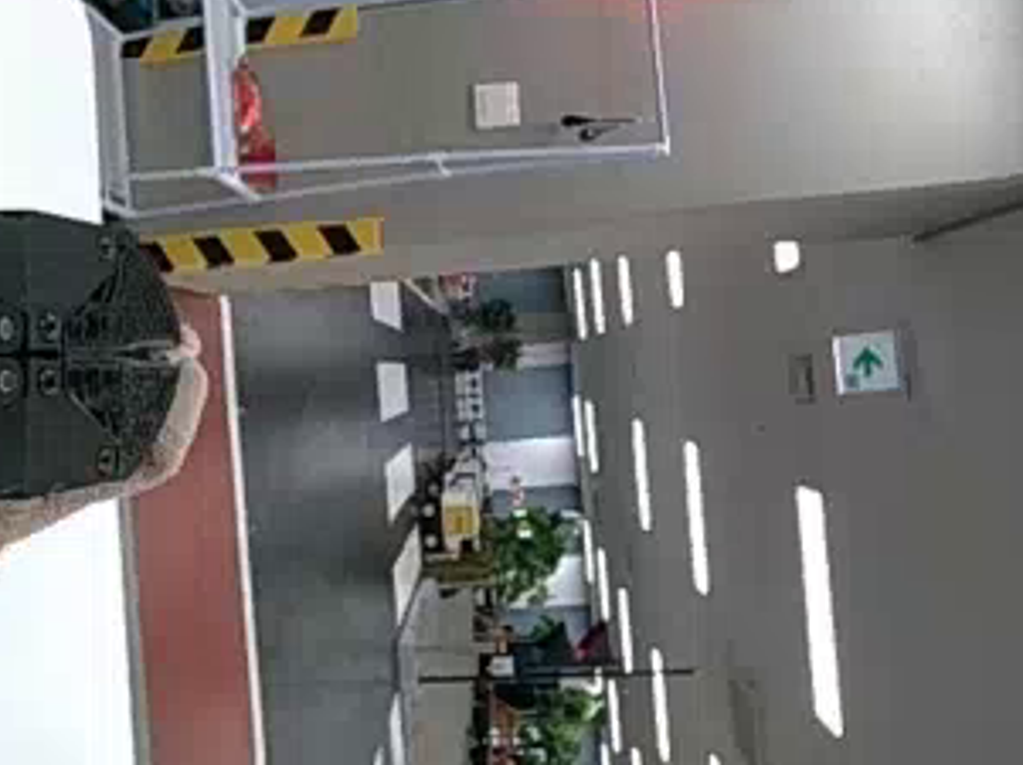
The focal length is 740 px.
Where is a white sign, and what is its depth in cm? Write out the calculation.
Location: (868, 351)
Edge pixels: (838, 366), (899, 360)
Apparent size = sqrt((899 - 838)^2 + (366 - 360)^2) = 61 px
True size ≈ 22.6 cm
Distance from the camera = focal length * true size / apparent size = 740 * 22.6 / 61 = 274.2 cm
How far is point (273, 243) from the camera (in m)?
2.127
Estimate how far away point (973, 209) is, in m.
2.209
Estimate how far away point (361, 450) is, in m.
5.718
